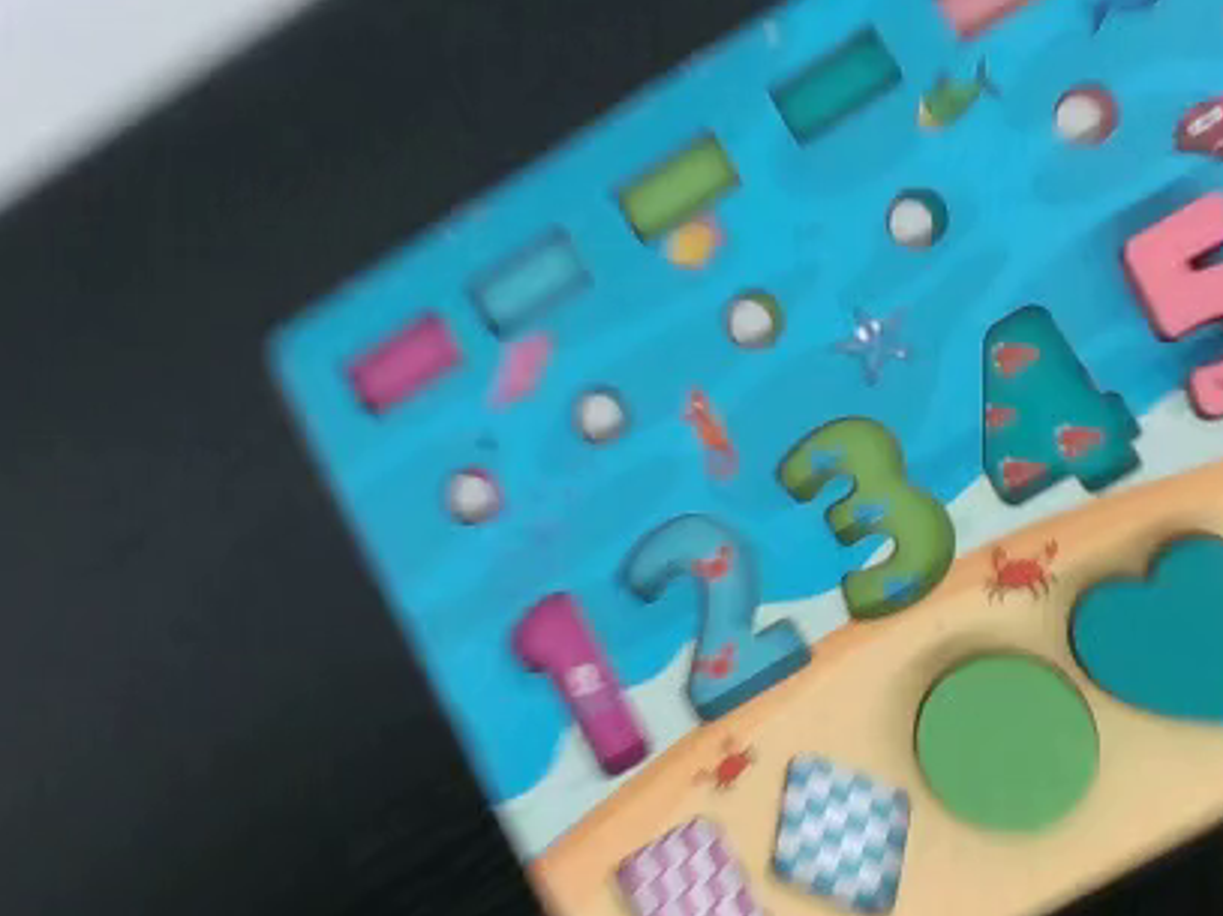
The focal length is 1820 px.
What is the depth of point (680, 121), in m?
0.418
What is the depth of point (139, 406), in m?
0.448
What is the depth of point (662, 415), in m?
0.406
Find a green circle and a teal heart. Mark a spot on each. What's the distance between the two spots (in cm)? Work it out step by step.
Green circle: pixel (1008, 734), depth ≈ 35.9 cm
Teal heart: pixel (1167, 644), depth ≈ 35.6 cm
Gap in the image plane ≈ 3.5 cm
Depth gap = 35.9 − 35.6 = 0.3 cm
Straight-line distance = √(gap in the image plane² + depth gap²) = √(3.5² + 0.3²) = 3.5 cm
